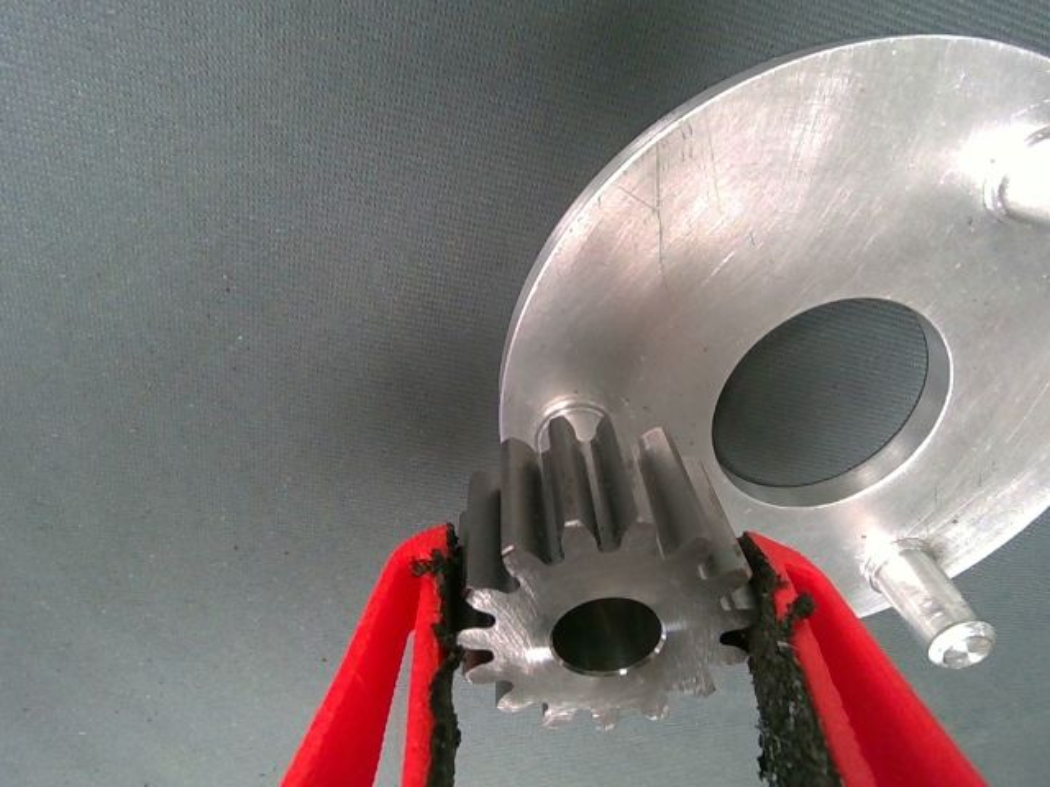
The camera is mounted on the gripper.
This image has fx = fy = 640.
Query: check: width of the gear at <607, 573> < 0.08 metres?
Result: yep
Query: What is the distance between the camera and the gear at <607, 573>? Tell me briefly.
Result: 0.080 metres or so.
